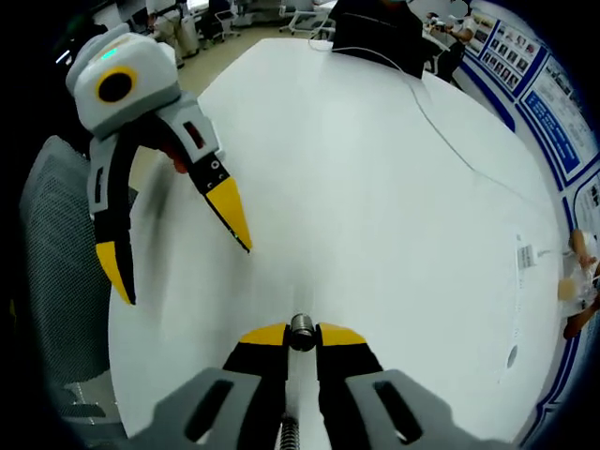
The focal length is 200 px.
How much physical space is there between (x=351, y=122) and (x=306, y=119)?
2.31 inches

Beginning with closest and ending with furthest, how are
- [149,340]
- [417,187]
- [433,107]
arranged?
[149,340] < [417,187] < [433,107]

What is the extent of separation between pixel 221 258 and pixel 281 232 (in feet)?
0.193

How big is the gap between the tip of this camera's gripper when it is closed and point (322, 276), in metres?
0.047

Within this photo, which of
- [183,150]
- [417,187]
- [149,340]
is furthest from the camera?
[417,187]

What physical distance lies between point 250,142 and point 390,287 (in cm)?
21.1

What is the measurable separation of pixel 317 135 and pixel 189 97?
0.148m

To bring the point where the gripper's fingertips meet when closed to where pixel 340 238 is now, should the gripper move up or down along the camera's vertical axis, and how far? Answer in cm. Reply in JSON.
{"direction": "up", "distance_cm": 5.5}

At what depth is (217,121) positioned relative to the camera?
217 millimetres

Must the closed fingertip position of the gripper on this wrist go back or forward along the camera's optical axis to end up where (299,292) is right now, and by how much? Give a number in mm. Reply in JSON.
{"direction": "forward", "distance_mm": 33}

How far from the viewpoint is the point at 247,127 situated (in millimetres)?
213

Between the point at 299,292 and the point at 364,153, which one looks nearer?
the point at 299,292

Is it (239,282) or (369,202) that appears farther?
(369,202)

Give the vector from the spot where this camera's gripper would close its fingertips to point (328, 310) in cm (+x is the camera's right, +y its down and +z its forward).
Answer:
(1.7, 0.4, 2.9)

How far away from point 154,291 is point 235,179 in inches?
5.63

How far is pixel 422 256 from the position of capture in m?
0.172

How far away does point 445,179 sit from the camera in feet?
0.676

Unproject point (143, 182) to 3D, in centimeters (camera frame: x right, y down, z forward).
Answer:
(-20.3, -6.2, 18.5)

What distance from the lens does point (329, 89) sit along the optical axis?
0.816 feet

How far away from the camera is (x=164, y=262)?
0.158 meters

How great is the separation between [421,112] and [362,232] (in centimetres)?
26.5

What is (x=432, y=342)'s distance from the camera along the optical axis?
0.145m

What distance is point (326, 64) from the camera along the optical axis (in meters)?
0.284

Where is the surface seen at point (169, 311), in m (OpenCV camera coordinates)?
(-0.127, 0.076, 0.144)

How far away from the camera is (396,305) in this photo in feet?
0.516

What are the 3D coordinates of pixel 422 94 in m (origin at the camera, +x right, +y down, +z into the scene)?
(0.245, -0.283, 0.278)
